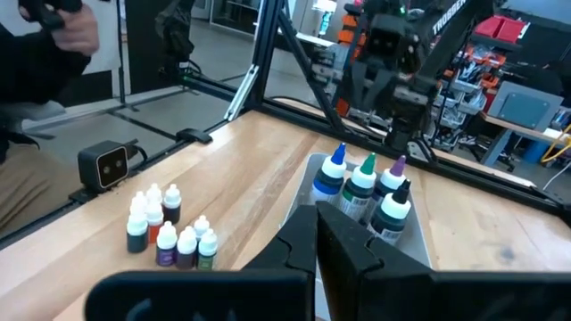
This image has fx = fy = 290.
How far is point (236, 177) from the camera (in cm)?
44.5
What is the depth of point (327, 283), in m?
0.085
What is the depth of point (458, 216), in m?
0.508
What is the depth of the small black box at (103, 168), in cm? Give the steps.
Actual size ≈ 5.6 cm
Edges: (100, 143), (106, 190)
Size in pixels = √((106 − 100)² + (190 − 143)²) = 47 px
Depth = focal length × actual size ÷ size in pixels = 290 × 5.6 ÷ 47 = 34.6 cm
